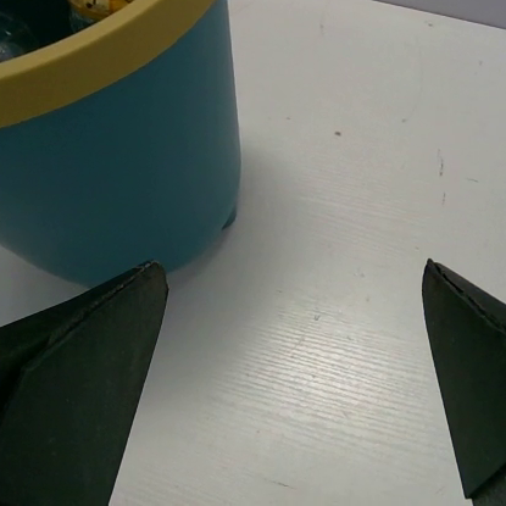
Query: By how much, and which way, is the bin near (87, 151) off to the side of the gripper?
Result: Best guess: 10.2 centimetres left.
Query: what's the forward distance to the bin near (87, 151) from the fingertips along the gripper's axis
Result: That'd be 8.6 centimetres.
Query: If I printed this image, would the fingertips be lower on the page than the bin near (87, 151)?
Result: Yes.
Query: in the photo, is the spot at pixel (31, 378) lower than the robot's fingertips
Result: Yes.
